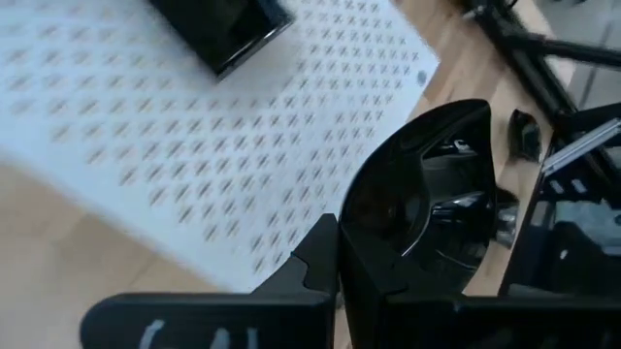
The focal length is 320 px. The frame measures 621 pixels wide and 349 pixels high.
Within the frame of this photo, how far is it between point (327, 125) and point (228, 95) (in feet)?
0.21

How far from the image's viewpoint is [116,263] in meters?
0.27

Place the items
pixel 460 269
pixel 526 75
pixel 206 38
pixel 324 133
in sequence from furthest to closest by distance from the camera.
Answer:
1. pixel 526 75
2. pixel 324 133
3. pixel 206 38
4. pixel 460 269

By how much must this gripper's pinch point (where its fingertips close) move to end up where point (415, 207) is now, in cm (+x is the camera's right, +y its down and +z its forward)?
(3.1, -0.7, 1.5)

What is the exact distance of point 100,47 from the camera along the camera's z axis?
145 mm

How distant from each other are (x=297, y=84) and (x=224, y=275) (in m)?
0.12

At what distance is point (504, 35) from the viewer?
0.54 meters

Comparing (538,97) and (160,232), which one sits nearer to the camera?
(160,232)

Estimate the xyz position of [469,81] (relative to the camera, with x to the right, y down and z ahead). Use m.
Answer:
(0.258, -0.158, 0.515)

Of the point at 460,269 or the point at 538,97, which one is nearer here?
the point at 460,269

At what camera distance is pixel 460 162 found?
0.436 ft

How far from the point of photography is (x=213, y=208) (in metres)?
0.16

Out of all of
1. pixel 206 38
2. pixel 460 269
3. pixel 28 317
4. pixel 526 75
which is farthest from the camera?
pixel 526 75

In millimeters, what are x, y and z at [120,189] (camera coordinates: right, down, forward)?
(-89, 6, 145)

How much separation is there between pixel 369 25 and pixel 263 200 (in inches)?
5.74

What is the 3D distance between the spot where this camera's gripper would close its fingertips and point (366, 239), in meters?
0.03

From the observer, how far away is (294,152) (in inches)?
7.36

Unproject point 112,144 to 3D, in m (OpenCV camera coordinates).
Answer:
(-0.093, -0.015, 0.144)

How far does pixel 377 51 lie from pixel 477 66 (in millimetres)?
397

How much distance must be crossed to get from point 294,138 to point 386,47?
0.10 metres

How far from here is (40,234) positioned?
24.6 centimetres

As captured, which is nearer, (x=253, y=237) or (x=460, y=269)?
(x=460, y=269)

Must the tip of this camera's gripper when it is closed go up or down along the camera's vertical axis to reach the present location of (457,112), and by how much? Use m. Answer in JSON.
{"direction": "up", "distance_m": 0.045}

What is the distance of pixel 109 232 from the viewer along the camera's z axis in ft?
0.88

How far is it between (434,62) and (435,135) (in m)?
0.16

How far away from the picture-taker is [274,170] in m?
0.18

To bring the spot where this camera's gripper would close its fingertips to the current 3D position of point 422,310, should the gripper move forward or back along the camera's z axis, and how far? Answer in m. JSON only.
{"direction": "back", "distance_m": 0.063}
